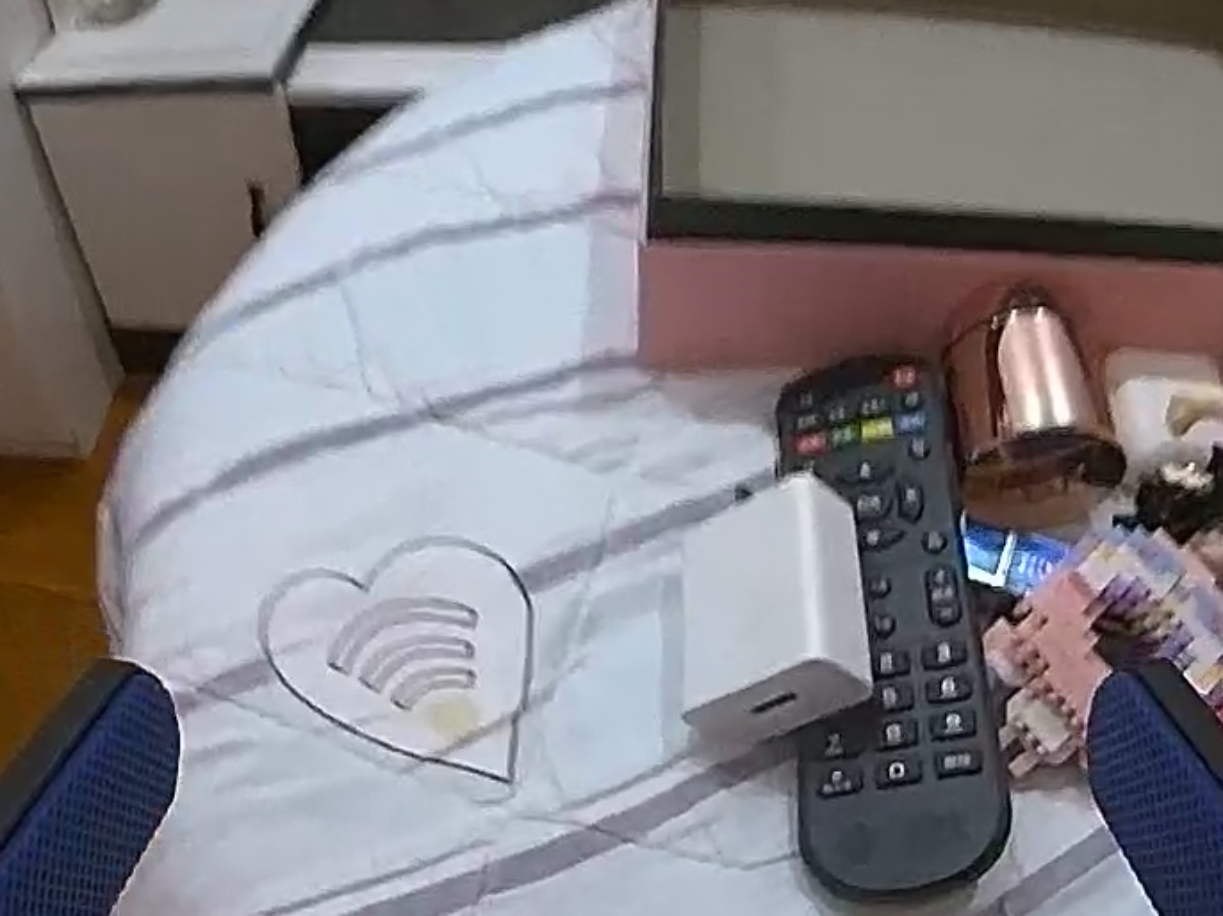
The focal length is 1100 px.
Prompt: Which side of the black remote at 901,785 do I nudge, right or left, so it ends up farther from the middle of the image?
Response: Left.

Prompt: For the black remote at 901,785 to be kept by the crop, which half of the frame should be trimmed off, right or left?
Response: Left.

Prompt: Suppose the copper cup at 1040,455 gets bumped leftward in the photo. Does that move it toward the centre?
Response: Yes.

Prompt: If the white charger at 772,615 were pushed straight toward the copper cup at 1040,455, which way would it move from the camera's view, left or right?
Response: Right.

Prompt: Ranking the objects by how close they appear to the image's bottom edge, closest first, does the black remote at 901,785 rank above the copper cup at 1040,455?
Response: Yes.

